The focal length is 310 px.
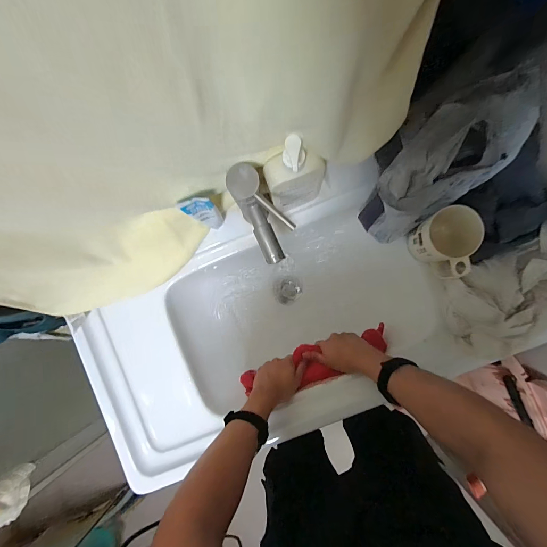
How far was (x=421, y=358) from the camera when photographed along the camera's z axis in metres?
0.580

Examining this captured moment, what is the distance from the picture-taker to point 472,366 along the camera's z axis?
1.685 ft

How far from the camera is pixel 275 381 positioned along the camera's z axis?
21.89 inches

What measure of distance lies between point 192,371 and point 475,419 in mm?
473

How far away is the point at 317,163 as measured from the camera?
437 millimetres

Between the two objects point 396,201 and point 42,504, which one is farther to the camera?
point 42,504

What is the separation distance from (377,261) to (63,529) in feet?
5.854

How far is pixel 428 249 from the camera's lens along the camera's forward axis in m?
0.505

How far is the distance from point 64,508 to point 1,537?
226 mm

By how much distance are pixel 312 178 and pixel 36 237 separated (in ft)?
1.296

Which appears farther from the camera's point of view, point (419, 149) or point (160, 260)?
point (160, 260)

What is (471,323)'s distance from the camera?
20.22 inches

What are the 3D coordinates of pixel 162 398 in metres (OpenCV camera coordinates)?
(-0.227, 0.257, 0.620)

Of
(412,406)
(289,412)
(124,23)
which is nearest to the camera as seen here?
(124,23)

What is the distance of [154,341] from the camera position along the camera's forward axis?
641 millimetres

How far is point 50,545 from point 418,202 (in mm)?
1916

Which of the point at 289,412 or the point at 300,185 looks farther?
the point at 289,412

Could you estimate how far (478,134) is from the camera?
16.81 inches

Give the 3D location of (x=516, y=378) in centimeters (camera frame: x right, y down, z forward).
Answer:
(50.8, 22.2, 64.3)

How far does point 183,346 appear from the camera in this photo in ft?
2.000

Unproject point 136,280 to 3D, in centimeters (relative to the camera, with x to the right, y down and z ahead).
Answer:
(-26.8, 1.7, 60.7)

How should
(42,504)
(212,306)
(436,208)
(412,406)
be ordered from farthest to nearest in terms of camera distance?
(42,504) > (212,306) > (436,208) > (412,406)

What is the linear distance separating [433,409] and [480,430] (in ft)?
0.210
